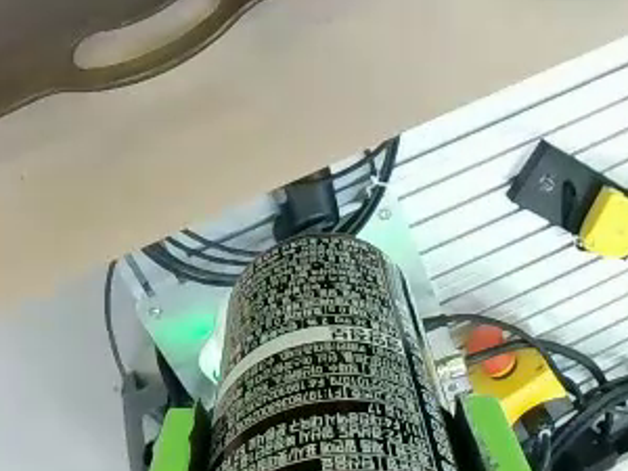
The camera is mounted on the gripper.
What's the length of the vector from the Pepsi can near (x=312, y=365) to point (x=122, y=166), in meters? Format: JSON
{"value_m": 0.321}
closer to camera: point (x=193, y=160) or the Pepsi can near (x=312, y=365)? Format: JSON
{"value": "Pepsi can near (x=312, y=365)"}
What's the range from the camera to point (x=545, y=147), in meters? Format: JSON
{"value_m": 0.628}
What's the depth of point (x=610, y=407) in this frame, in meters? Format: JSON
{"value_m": 0.765}
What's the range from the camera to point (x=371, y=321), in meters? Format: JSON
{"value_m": 0.151}
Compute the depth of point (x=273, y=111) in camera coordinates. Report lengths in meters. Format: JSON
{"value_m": 0.429}
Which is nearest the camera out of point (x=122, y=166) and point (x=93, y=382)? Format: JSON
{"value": "point (x=122, y=166)"}
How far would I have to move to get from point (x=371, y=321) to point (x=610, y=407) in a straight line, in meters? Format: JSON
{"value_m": 0.709}
